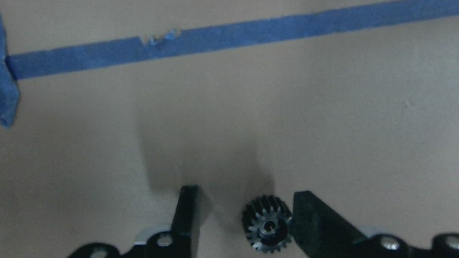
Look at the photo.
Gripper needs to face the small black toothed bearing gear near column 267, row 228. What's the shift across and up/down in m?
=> right: 0.008, down: 0.006
